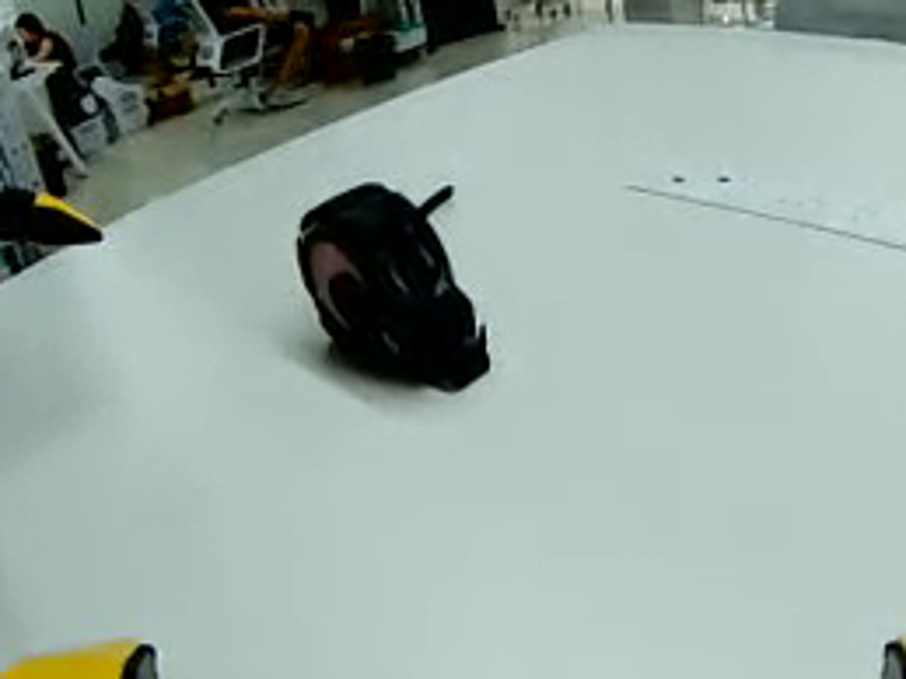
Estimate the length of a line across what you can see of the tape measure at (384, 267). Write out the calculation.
True span ≈ 10.0 cm
Endpoints: (365, 183), (411, 384)
Span in pixels = √((411 - 365)² + (384 - 183)²) = 206 px
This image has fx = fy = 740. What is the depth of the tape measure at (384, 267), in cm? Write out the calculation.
Depth = focal length · true span / span in pixels = 740 · 10.0 / 206 = 35.9 cm
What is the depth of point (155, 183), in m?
3.356
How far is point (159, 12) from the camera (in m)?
4.987
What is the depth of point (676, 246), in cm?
44.1
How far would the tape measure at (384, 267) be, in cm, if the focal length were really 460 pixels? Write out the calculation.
Depth = focal length · true span / span in pixels = 460 · 10.0 / 206 = 22.3 cm
